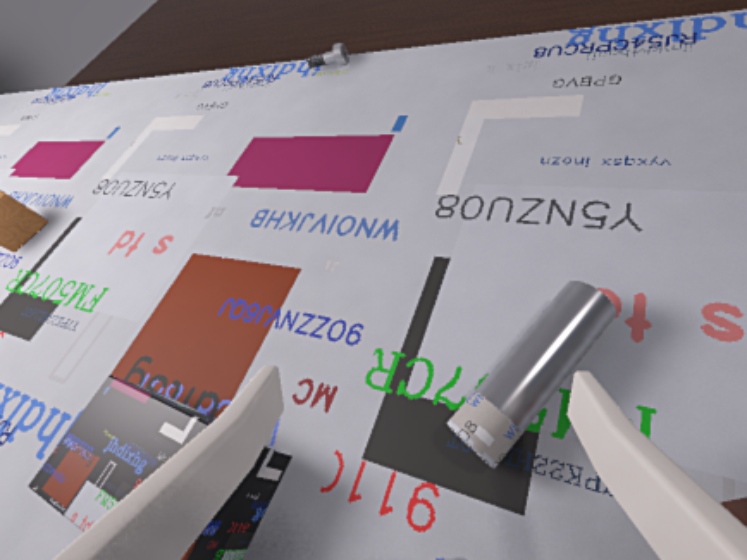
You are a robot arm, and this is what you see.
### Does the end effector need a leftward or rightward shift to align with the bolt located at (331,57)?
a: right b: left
b

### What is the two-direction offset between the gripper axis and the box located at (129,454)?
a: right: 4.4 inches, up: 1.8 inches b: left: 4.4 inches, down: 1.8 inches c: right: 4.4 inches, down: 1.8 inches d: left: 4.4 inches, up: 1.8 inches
b

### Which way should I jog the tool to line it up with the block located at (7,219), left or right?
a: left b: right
a

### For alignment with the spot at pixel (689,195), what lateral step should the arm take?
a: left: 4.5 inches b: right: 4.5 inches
b

